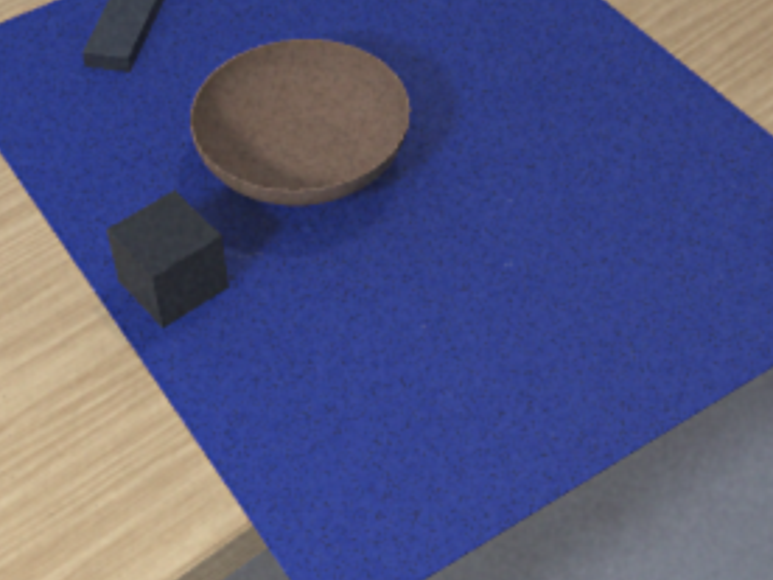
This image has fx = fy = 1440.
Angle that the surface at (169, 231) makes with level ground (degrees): 0°
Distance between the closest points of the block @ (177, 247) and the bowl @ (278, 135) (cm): 2.5 cm
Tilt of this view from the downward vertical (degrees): 39°
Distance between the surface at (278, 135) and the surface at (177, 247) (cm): 11.9 cm
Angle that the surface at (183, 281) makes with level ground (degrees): 90°
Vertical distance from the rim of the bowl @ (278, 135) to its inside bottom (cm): 3.1 cm
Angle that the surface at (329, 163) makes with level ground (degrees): 0°
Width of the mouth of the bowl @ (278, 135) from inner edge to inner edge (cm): 10.7 cm
